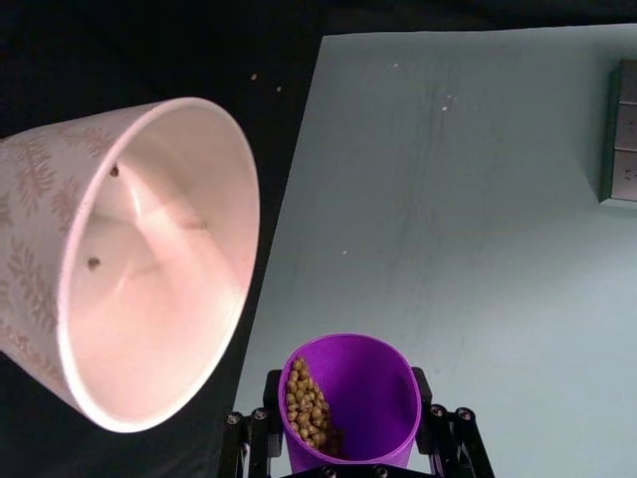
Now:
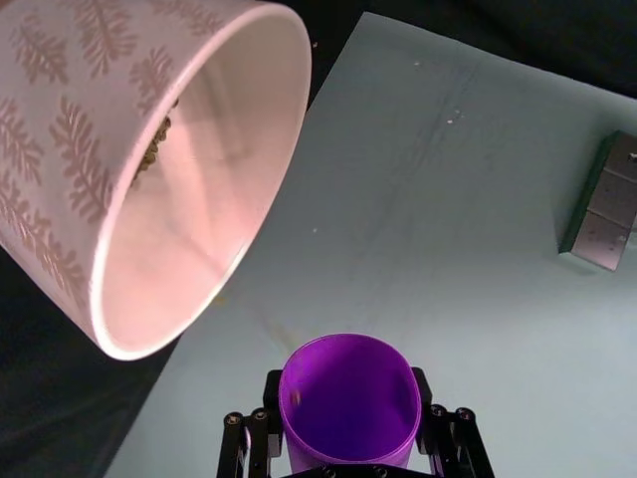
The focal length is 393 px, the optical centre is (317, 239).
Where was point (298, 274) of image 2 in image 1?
[340, 299]
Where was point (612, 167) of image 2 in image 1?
[629, 98]
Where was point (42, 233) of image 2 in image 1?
[25, 348]
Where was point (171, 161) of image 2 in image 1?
[158, 243]
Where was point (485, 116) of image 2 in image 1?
[478, 91]
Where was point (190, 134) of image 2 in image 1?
[170, 214]
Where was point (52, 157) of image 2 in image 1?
[14, 287]
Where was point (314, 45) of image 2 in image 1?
[277, 89]
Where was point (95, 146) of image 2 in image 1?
[38, 271]
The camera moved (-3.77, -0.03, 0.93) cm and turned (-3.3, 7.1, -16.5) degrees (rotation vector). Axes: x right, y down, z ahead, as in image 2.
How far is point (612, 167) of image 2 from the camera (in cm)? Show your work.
Same point in image 1: (629, 98)
Lens distortion: small
Corrected for the turn = (629, 98) rotated by (3.3, -7.1, 16.5) degrees = (588, 168)
Shift in x = 588 - 612 = -24 px
Pixels from centre = 588 - 317 = 271 px
Depth = (focal length · move right - pixels from centre · move ahead) / shift = (393 · (-3.77) - 271 · 0.93) / (-24) = (-1481.61 - 252.03) / (-24) = -1733.64 / (-24) = 72.2 cm
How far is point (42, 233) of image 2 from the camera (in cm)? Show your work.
Same point in image 1: (25, 348)
Lens distortion: small
Corrected for the turn = (25, 348) rotated by (3.3, -7.1, 16.5) degrees = (-74, 232)
Shift in x = -74 - 42 = -116 px
Pixels from centre = -74 - 317 = -391 px
Depth = (focal length · move right - pixels from centre · move ahead) / shift = (393 · (-3.77) - (-391) · 0.93) / (-116) = (-1481.61 - (-363.63)) / (-116) = -1117.98 / (-116) = 9.6 cm
